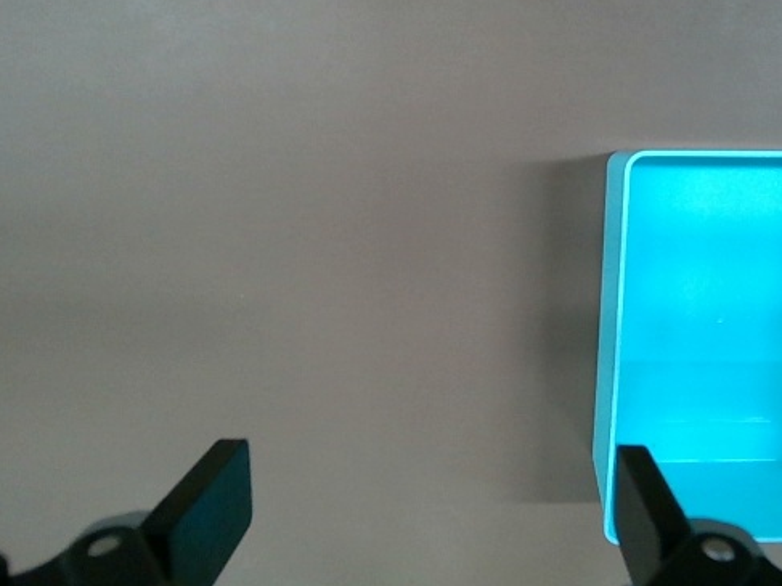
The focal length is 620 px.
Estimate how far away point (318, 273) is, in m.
0.551
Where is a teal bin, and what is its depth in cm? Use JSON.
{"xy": [773, 275], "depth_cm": 56.3}
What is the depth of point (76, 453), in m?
0.583
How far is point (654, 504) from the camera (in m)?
0.119
